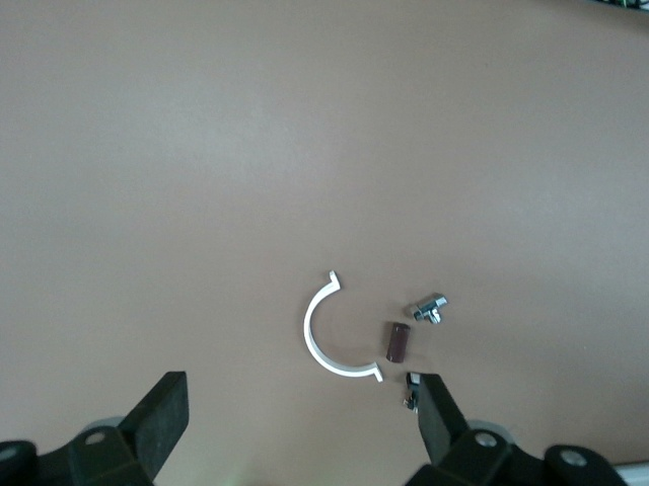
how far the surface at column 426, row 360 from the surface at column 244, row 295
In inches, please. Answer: roughly 13.0 inches
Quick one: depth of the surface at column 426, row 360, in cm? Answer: Roughly 66.8 centimetres.
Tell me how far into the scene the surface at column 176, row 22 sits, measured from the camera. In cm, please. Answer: Looks like 62.5 centimetres.
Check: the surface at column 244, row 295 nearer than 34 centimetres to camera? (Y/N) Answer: N.
